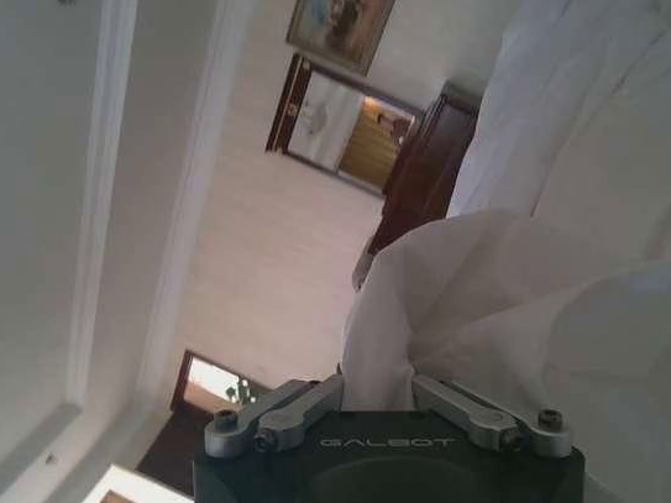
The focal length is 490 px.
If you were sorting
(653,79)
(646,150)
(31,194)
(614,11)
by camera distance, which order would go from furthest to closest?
(31,194) → (614,11) → (653,79) → (646,150)

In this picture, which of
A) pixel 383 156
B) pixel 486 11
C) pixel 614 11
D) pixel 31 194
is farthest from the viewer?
pixel 383 156

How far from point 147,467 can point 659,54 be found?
5.198 metres

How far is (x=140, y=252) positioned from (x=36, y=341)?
0.947 metres

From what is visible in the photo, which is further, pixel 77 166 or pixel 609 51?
pixel 77 166

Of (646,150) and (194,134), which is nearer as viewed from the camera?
(646,150)

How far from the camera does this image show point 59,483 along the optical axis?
13.923ft

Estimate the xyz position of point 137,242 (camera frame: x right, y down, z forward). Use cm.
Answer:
(-148.2, -6.4, 365.5)

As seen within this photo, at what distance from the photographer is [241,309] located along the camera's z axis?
4411 mm

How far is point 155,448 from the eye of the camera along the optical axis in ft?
15.897

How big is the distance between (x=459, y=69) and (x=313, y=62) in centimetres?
96.9

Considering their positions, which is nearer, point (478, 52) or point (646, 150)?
point (646, 150)

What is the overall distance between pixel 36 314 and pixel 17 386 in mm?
557

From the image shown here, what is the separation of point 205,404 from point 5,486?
6.729 feet

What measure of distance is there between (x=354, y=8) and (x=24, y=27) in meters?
1.875

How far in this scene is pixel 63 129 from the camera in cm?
255.3

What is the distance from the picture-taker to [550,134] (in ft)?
2.128

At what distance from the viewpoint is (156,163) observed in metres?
3.400

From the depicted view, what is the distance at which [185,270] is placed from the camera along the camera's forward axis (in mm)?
4362

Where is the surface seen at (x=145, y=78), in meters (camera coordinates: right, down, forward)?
(-1.104, -1.005, 2.833)

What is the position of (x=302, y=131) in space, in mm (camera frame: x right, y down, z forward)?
(-240, -865, 3510)

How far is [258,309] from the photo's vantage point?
4365 mm

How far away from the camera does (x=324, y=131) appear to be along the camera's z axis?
3476 millimetres
